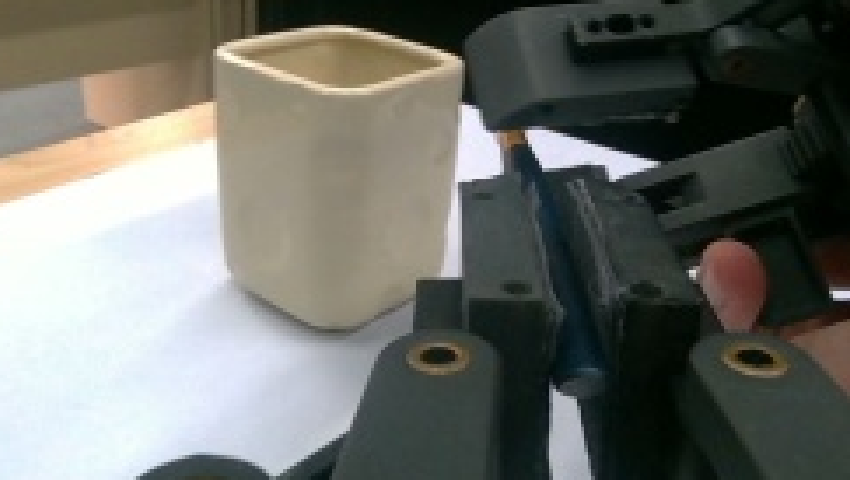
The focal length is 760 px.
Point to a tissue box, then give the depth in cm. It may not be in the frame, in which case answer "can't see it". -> can't see it
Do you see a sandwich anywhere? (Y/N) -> N
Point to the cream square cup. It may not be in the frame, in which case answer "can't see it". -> column 334, row 173
